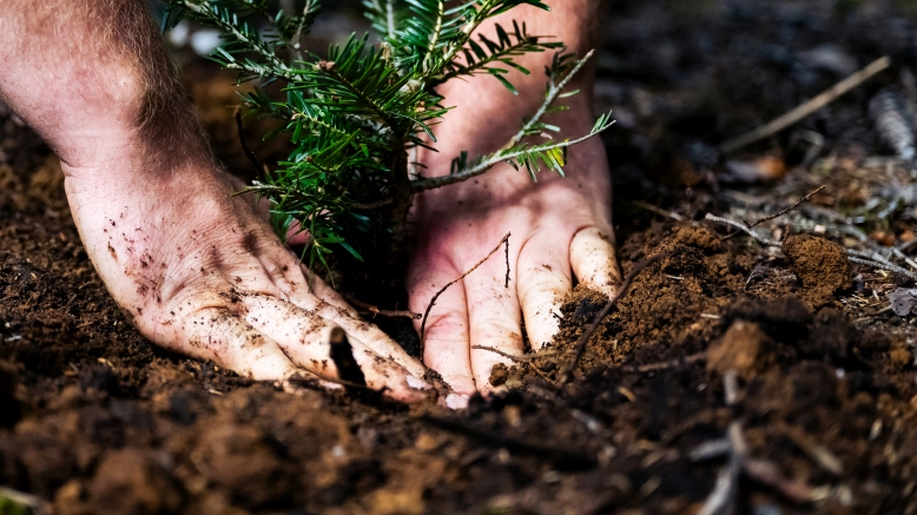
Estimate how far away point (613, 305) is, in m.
0.84
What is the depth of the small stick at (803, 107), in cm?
108.1
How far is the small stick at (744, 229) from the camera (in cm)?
91.7
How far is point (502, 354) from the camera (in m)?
0.86
